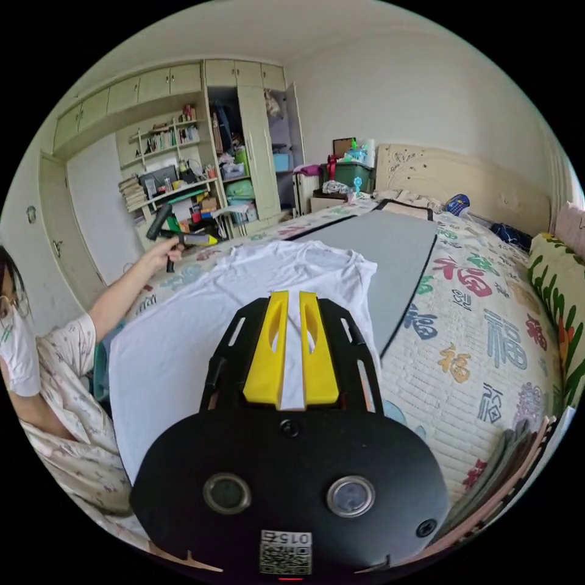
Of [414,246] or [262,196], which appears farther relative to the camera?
[262,196]

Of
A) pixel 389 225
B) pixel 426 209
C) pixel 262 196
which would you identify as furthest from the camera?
pixel 262 196

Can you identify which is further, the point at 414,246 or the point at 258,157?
the point at 258,157

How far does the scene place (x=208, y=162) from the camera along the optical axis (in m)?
2.380

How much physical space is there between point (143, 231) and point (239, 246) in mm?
2510

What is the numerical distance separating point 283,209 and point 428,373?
4.109 meters

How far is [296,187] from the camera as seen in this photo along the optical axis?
2887mm

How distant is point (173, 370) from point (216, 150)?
11.427 ft

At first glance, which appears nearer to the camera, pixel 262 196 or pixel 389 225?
pixel 389 225

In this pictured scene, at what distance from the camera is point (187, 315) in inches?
19.76

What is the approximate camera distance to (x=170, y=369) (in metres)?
0.346

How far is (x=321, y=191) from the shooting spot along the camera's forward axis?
95.76 inches

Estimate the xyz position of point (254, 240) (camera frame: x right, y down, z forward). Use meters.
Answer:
(-0.234, -0.362, 1.029)

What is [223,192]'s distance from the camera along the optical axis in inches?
105.12

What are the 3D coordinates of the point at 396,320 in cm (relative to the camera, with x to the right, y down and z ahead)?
(26.3, 5.7, 38.3)

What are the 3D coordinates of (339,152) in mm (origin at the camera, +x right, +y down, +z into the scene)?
(832, -2541, 2303)

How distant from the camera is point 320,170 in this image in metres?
2.498

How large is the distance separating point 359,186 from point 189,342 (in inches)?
105.11

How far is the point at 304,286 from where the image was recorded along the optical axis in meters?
0.528

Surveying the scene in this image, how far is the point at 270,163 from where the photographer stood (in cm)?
285.8

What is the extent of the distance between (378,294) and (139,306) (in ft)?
3.202

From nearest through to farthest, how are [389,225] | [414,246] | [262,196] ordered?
[414,246]
[389,225]
[262,196]

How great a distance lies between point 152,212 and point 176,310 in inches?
115.83
